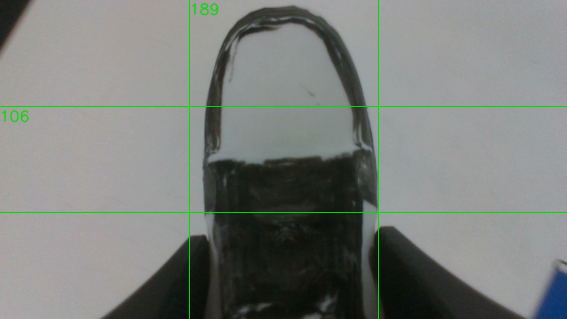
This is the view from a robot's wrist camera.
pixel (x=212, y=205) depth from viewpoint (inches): 3.9
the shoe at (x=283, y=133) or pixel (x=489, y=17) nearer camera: shoe at (x=283, y=133)
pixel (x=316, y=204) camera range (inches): 3.6
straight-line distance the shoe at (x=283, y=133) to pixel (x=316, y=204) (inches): 0.7
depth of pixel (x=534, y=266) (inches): 10.0
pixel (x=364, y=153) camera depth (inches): 10.0
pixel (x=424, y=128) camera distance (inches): 10.3
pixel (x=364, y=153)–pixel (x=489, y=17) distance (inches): 4.9
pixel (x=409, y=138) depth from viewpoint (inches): 10.3
